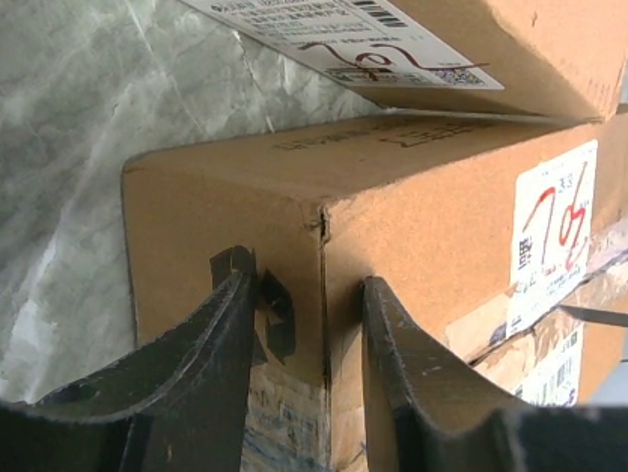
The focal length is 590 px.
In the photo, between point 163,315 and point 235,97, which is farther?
point 235,97

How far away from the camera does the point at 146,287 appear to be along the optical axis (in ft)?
0.630

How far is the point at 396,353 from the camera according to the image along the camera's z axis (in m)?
0.093

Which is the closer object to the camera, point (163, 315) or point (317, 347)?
point (317, 347)

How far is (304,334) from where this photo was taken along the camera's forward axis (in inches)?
5.52

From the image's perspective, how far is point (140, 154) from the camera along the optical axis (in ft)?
0.640

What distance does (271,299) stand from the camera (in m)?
0.146

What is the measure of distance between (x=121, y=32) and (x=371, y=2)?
80mm

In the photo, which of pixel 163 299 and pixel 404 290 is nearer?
pixel 404 290

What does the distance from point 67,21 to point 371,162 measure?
9.6cm

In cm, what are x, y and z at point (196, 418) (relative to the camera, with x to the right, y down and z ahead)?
(-1.7, 2.7, 8.8)

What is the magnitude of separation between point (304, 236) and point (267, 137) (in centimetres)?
9.2

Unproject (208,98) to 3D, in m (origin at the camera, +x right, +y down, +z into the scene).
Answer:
(-0.037, -0.049, 0.210)

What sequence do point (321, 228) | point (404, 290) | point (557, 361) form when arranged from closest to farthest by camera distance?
1. point (321, 228)
2. point (404, 290)
3. point (557, 361)

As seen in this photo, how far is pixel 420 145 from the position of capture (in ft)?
0.632

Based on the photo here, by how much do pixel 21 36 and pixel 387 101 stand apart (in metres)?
0.155

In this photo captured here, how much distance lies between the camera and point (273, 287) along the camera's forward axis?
145 mm

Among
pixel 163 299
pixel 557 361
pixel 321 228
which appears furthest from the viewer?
pixel 557 361

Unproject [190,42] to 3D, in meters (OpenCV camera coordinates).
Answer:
(-0.042, -0.066, 0.200)

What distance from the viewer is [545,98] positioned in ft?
0.659

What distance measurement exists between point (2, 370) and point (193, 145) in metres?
0.092

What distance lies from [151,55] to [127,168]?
1.49 inches

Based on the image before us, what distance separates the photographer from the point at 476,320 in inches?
7.65
